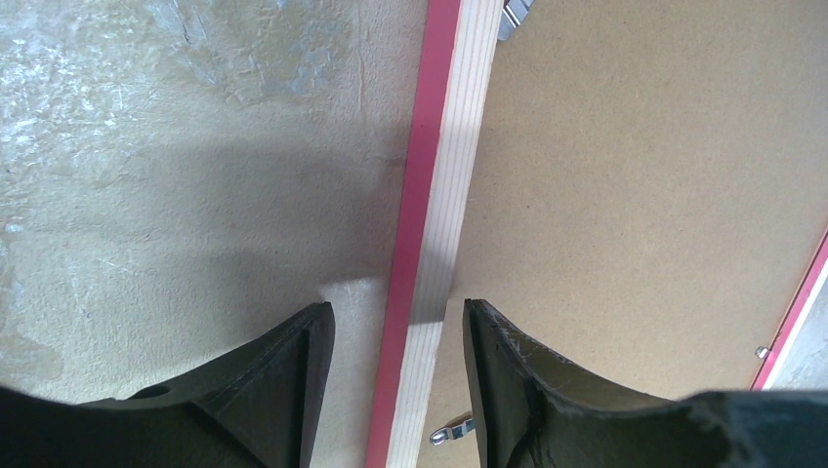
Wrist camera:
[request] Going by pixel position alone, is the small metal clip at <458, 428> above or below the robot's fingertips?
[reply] Below.
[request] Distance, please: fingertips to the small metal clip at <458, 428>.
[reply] 9.3 cm.
